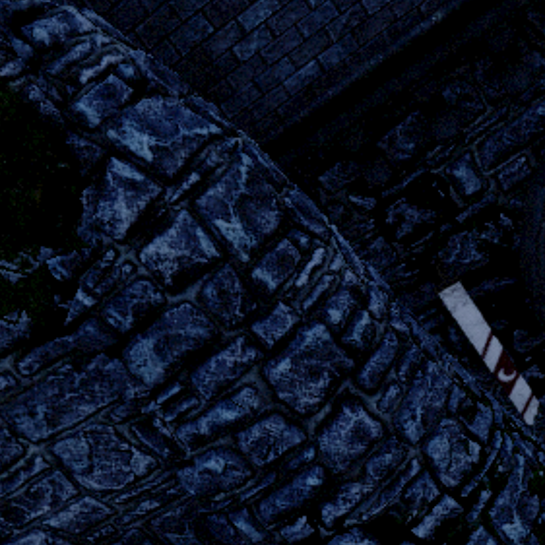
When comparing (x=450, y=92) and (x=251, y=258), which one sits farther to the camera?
(x=450, y=92)

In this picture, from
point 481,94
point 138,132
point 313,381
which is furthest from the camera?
point 481,94

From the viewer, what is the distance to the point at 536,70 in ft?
24.2

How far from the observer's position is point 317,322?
544 centimetres

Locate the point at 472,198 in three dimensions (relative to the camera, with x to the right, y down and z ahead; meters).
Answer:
(2.70, -0.97, 8.12)

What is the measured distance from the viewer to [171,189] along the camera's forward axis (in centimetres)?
510

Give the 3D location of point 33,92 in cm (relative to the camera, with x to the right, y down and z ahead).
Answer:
(-162, -123, 506)

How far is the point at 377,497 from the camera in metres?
5.70

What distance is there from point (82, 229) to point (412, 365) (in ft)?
10.2

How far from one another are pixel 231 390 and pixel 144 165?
195 centimetres

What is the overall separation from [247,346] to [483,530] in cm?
310

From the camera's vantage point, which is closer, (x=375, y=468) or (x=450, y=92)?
(x=375, y=468)

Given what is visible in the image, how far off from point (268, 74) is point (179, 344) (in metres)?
3.39

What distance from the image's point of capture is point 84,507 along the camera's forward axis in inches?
254

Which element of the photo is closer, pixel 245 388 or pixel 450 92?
pixel 245 388

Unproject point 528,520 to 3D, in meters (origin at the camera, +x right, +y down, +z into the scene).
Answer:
(2.74, 2.67, 6.02)

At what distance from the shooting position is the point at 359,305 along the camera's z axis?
5848 millimetres

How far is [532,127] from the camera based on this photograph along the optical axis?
25.1ft

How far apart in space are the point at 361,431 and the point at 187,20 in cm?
459

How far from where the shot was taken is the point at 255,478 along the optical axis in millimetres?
5776

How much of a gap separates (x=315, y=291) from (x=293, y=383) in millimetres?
818

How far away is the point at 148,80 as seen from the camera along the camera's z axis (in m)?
5.47

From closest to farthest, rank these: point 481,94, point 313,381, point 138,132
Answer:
point 138,132, point 313,381, point 481,94
